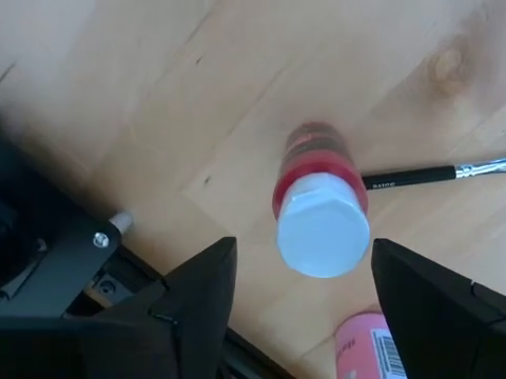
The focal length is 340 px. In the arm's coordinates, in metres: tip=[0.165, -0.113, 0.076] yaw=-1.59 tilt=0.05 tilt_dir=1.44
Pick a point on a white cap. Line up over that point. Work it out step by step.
White cap: at (324, 225)
Spot straight below the gripper: (303, 252)
Gap right in the image ≈ 0.005 m
Gap up in the image ≈ 0.013 m
Image right, in the arm's axes = (cos(yaw), sin(yaw)) = (cos(-1.59), sin(-1.59)) = (-0.019, -1.000)
Image up, in the arm's axes = (-sin(yaw), cos(yaw)) = (1.000, -0.019)
Move = gap right × image right + gap up × image up = 0.005 × (-0.019, -1.000) + 0.013 × (1.000, -0.019) = (0.013, -0.005) m
New position = tip + move = (0.165, -0.113) + (0.013, -0.005) = (0.178, -0.118) m
Length of the move = √(0.013² + (-0.005)²) = 0.014 m
Already lined up (within 0.02 m)? 0.014 < 0.02, so yes
